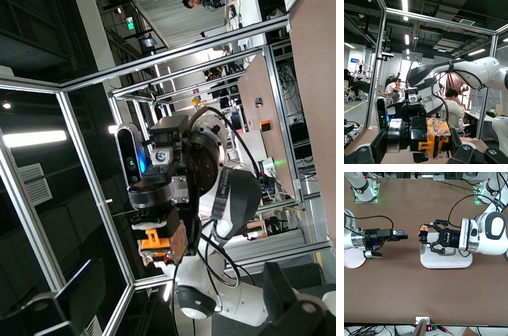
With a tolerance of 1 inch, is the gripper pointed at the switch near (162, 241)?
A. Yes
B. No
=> B
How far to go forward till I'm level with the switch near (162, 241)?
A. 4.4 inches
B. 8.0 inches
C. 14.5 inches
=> A
